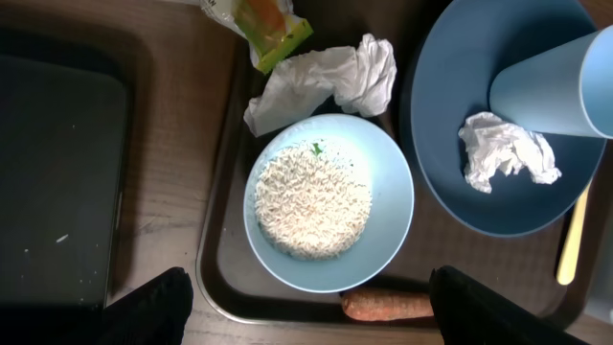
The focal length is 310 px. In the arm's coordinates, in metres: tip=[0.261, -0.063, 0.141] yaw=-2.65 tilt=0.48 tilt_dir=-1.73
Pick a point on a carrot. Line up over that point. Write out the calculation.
Carrot: at (371, 305)
Going straight down, the gripper lands at: (253, 208)
Error right in the picture ≈ 0.093 m
Error up in the picture ≈ -0.084 m
Picture right, in the arm's axes = (cos(yaw), sin(yaw)) = (cos(-2.65), sin(-2.65)) = (-0.882, -0.472)
Picture up, in the arm's axes = (-sin(yaw), cos(yaw)) = (0.472, -0.882)
Move = error right × picture right + error up × picture up = 0.093 × (-0.882, -0.472) + (-0.084) × (0.472, -0.882) = (-0.122, 0.030) m
New position = tip + move = (0.261, -0.063) + (-0.122, 0.030) = (0.139, -0.033) m
Distance to move = √((-0.122)² + 0.030²) = 0.126 m
Lined up already (within 0.02 m)? 0.126 ≥ 0.02, so no
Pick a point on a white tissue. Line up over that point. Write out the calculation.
White tissue: at (505, 148)
Going straight down, the gripper lands at: (253, 208)
Error right in the picture ≈ 0.204 m
Error up in the picture ≈ 0.042 m
Picture right, in the arm's axes = (cos(yaw), sin(yaw)) = (cos(-2.65), sin(-2.65)) = (-0.882, -0.472)
Picture up, in the arm's axes = (-sin(yaw), cos(yaw)) = (0.472, -0.882)
Move = error right × picture right + error up × picture up = 0.204 × (-0.882, -0.472) + 0.042 × (0.472, -0.882) = (-0.160, -0.133) m
New position = tip + move = (0.261, -0.063) + (-0.160, -0.133) = (0.101, -0.196) m
Distance to move = √((-0.160)² + (-0.133)²) = 0.208 m
Lined up already (within 0.02 m)? 0.208 ≥ 0.02, so no
